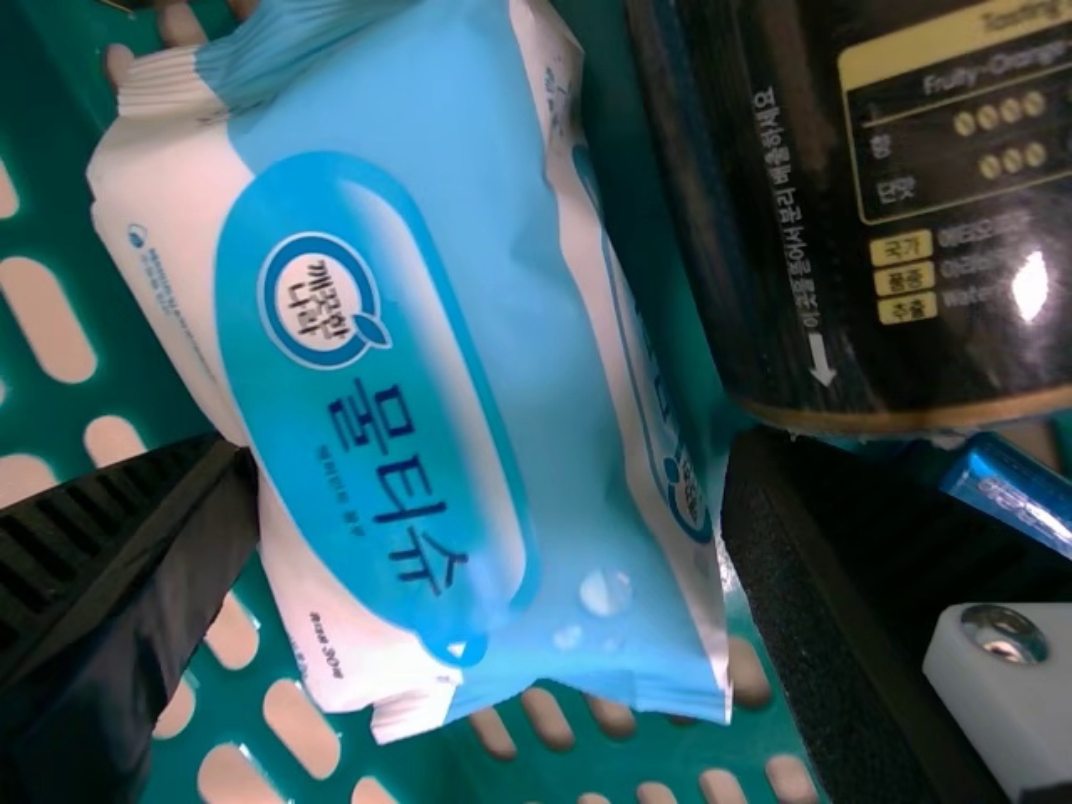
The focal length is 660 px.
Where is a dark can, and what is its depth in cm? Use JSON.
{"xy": [871, 218], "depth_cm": 6.8}
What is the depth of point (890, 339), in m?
0.073
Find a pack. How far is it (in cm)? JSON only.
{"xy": [453, 335], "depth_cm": 9.3}
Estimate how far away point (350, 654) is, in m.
0.120
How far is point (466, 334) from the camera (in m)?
0.093
